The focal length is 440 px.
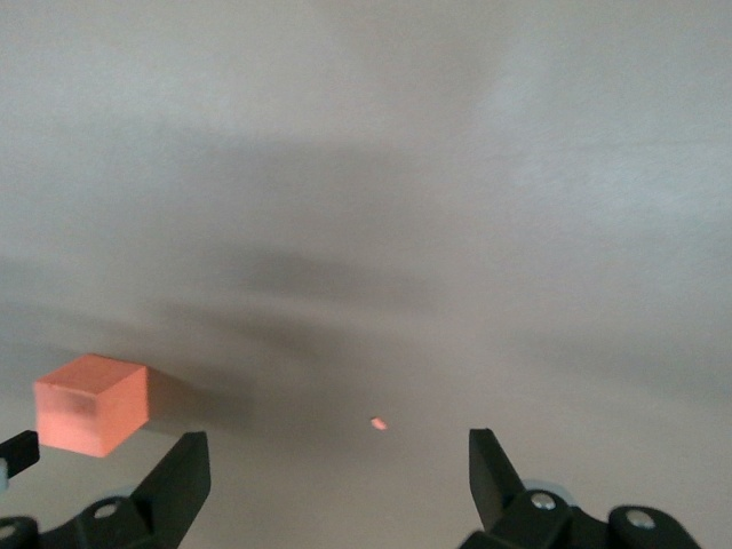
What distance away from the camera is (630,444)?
35.5 cm

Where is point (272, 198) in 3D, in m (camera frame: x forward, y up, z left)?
(0.354, 0.062, 0.077)

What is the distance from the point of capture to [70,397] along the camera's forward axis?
0.352 m

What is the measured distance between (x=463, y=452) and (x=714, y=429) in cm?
19.4

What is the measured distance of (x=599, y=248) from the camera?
32.3cm

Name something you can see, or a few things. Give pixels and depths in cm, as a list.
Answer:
- orange block [92, 403]: 35.1 cm
- tiny orange crumb [380, 424]: 38.9 cm

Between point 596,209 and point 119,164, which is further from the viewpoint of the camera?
point 119,164

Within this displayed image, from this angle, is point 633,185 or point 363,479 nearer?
point 633,185

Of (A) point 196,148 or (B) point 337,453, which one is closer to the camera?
(A) point 196,148

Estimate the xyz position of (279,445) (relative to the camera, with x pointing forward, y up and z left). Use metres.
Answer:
(0.410, -0.157, 0.083)

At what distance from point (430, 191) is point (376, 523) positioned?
0.311m

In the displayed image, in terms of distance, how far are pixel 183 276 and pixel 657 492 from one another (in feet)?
1.435

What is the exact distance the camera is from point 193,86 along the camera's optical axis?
0.343m

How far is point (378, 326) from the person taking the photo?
0.366 m

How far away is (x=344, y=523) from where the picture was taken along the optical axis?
422 mm

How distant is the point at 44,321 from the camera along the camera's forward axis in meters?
0.418

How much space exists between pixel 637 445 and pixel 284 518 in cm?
32.6

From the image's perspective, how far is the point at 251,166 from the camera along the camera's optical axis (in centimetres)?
35.1
